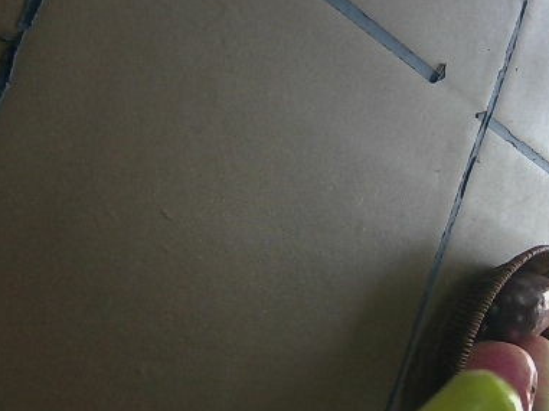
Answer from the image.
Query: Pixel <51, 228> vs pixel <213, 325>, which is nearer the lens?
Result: pixel <51, 228>
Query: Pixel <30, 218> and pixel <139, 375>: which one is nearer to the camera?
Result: Closer: pixel <30, 218>
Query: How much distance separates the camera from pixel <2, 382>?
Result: Its depth is about 339mm.
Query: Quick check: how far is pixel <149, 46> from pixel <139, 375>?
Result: I'd say 184mm.
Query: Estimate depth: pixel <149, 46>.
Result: It's about 349mm away.
